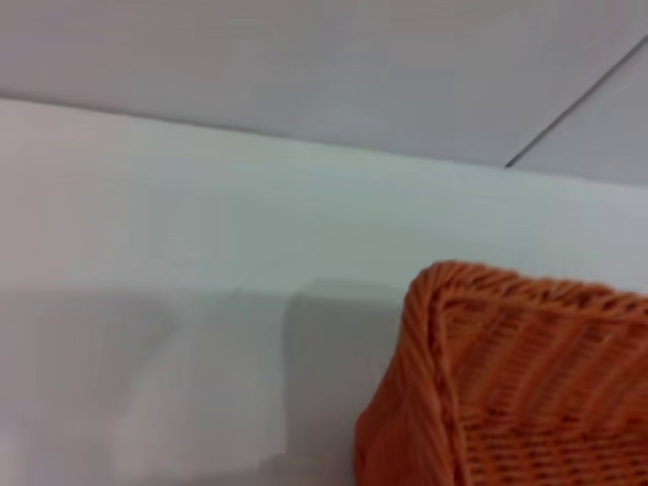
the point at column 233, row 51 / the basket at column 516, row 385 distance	212 mm
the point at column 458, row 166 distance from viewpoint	412 mm
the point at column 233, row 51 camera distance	300 mm
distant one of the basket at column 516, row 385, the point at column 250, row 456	the basket at column 516, row 385
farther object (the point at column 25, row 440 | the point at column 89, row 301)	the point at column 89, row 301
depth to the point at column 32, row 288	257 mm
